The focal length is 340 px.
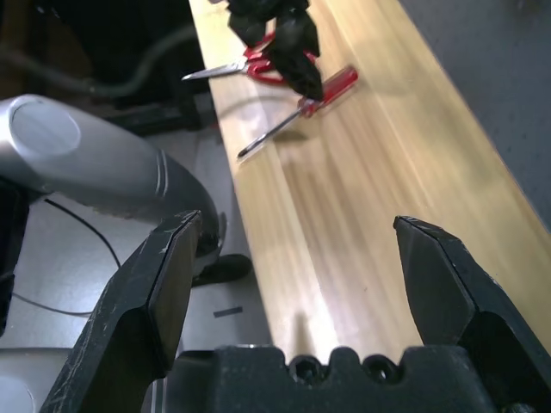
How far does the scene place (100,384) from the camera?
0.066 metres

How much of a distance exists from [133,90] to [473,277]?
1127 mm

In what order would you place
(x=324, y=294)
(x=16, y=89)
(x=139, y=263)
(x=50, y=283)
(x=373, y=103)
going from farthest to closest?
(x=16, y=89) → (x=50, y=283) → (x=373, y=103) → (x=324, y=294) → (x=139, y=263)

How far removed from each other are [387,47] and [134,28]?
69.0 cm

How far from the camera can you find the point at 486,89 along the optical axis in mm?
365

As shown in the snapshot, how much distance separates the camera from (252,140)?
14.81 inches

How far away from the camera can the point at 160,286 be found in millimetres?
85

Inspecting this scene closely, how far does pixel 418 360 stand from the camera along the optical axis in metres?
0.060

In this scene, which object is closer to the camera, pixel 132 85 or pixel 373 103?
pixel 373 103

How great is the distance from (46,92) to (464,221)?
131.9cm

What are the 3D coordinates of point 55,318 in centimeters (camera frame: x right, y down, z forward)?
(-56.9, 29.5, 89.4)

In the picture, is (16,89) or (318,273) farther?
(16,89)

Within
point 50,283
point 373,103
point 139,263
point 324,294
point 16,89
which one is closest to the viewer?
point 139,263

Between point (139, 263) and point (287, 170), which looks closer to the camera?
point (139, 263)

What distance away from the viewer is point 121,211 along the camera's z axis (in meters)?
0.403

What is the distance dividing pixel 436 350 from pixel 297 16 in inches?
11.62

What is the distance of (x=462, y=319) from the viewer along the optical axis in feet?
0.266

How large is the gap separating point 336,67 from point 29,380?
43.2cm

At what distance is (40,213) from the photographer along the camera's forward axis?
3.391ft

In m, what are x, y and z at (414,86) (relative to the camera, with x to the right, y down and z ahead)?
(0.176, -0.148, 0.412)

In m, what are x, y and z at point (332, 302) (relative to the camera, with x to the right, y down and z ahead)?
(0.055, 0.084, 0.302)

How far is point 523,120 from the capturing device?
1.087ft

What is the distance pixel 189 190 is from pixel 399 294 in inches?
11.54
